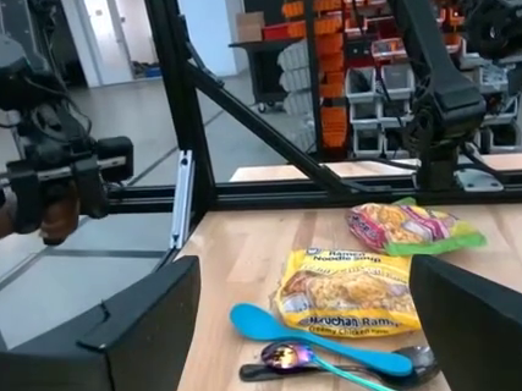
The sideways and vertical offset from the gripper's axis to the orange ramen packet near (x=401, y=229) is 140 millimeters to the right and 128 millimeters down.
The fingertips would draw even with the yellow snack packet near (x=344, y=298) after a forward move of 213 millimeters.
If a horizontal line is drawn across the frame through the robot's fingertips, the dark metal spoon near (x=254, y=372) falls below it.
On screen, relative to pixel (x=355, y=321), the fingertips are higher.
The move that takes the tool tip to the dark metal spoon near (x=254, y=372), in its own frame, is 21 millimeters to the left, 205 millimeters down and 175 millimeters forward.
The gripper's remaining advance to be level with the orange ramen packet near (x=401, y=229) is 308 millimeters.
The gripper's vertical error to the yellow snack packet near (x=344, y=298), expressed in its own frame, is 156 millimeters down.
